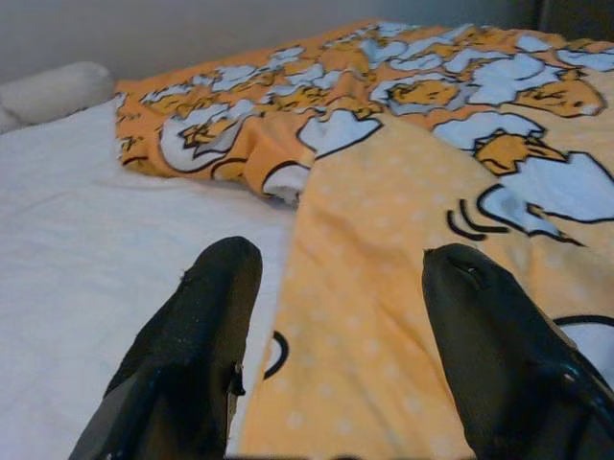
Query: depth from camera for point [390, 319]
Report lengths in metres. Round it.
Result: 0.27 metres
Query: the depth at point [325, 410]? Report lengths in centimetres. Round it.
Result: 25 centimetres
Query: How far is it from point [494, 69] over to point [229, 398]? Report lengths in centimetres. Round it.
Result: 78 centimetres
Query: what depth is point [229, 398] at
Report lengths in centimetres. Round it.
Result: 7 centimetres
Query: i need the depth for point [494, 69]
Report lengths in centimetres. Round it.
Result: 69 centimetres
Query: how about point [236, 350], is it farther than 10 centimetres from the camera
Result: nope
